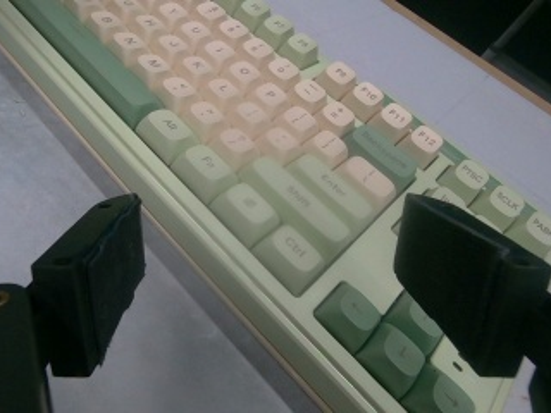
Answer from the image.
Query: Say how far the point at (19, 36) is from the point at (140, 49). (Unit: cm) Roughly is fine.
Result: About 6 cm.
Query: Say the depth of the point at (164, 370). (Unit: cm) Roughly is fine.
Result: About 12 cm.
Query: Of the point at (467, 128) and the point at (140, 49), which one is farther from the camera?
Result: The point at (467, 128).
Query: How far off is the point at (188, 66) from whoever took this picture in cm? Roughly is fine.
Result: About 18 cm.
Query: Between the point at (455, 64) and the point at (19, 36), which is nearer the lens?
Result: The point at (19, 36).
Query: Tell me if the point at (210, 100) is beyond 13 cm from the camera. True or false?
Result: True.
